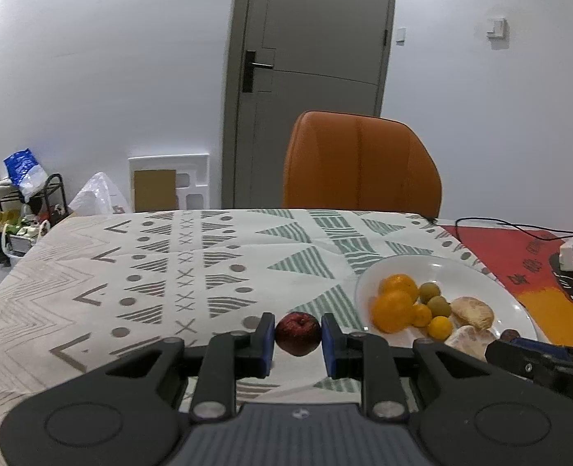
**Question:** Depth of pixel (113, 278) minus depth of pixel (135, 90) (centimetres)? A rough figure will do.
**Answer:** -104 centimetres

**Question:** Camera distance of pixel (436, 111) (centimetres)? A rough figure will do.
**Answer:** 117 centimetres

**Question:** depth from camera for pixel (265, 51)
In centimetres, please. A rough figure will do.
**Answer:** 139 centimetres

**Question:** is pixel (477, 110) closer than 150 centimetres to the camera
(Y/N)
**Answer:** Y

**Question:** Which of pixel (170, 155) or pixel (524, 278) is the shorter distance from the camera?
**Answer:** pixel (524, 278)

